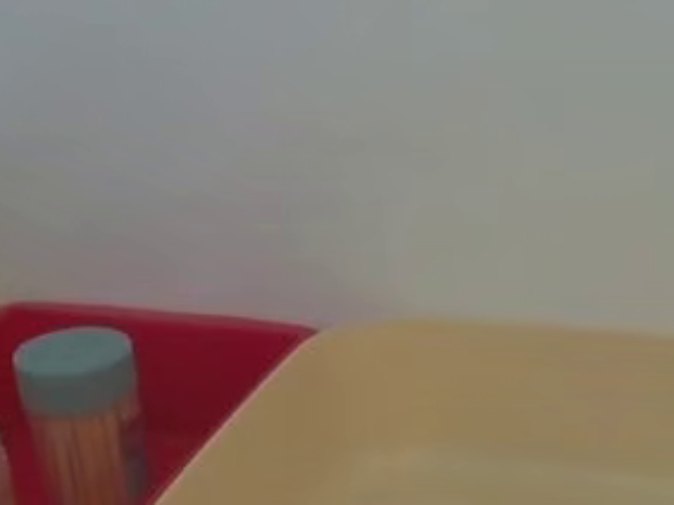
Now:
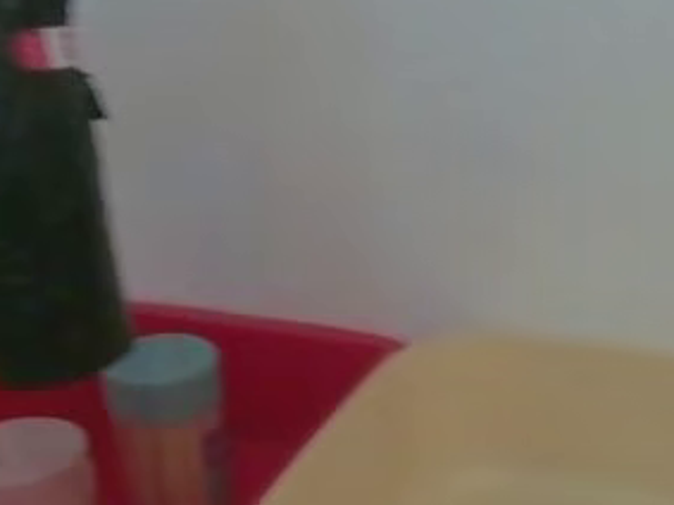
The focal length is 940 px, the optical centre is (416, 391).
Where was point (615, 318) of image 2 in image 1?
[519, 297]
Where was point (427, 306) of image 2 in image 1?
[338, 293]
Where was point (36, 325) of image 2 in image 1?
moved
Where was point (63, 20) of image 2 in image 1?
moved
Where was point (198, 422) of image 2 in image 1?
[113, 412]
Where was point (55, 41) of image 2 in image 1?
moved
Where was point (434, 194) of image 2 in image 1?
[340, 182]
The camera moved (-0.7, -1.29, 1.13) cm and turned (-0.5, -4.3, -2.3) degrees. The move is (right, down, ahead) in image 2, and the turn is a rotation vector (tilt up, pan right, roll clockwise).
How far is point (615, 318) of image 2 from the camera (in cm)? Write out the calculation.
Match in image 1: (519, 297)
Lens distortion: small
With the camera's turn undone = (519, 297) rotated by (0.5, 4.3, 2.3) degrees = (595, 293)
Disparity in y = 293 - 318 = -25 px
Pixels from centre = 293 - 391 = -98 px
Depth = (focal length * move down - pixels from centre * move ahead) / disparity = (940 * (-1.29) - (-98) * 1.13) / (-25) = (-1212.6 - (-110.74)) / (-25) = -1101.86 / (-25) = 44.1 cm
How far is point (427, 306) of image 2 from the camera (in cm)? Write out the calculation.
Match in image 1: (338, 293)
Lens distortion: small
With the camera's turn undone = (338, 293) rotated by (0.5, 4.3, 2.3) degrees = (413, 283)
Disparity in y = 283 - 306 = -23 px
Pixels from centre = 283 - 391 = -108 px
Depth = (focal length * move down - pixels from centre * move ahead) / disparity = (940 * (-1.29) - (-108) * 1.13) / (-23) = (-1212.6 - (-122.04)) / (-23) = -1090.56 / (-23) = 47.4 cm
